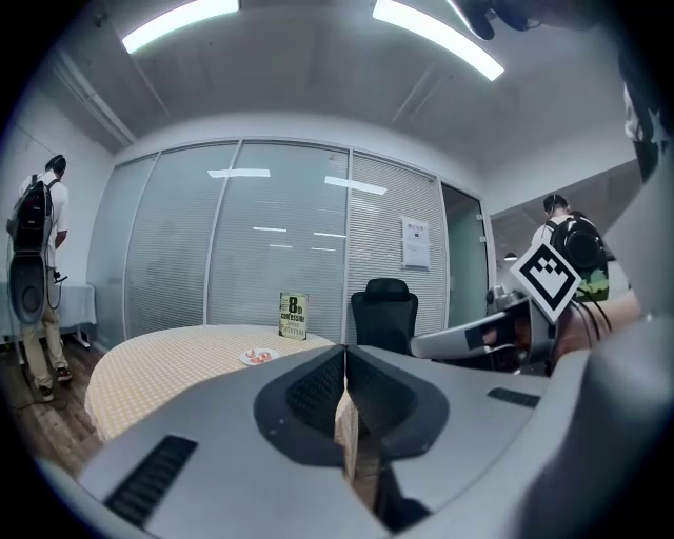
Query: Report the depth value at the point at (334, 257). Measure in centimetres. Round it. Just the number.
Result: 127
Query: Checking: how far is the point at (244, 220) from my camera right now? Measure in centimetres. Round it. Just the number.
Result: 114
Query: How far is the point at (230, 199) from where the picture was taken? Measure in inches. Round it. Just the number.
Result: 44
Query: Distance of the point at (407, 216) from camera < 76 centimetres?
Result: no
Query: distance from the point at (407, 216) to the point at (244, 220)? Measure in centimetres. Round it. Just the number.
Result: 147
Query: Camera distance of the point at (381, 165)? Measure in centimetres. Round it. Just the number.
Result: 146
